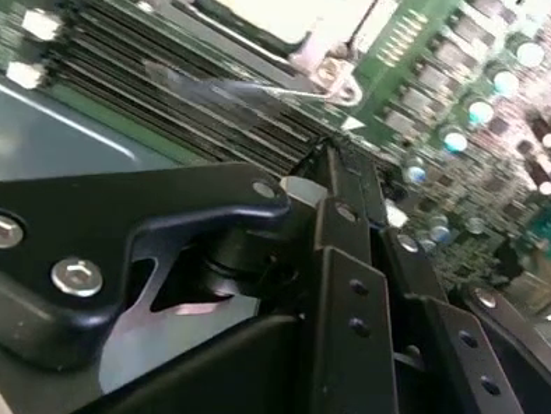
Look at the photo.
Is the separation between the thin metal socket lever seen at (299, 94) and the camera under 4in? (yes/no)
no

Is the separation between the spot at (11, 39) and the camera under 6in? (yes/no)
no

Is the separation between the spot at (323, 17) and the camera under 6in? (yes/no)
no

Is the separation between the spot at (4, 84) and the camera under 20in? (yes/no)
yes

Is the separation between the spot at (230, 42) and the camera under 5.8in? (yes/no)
no

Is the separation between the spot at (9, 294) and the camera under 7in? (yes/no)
yes

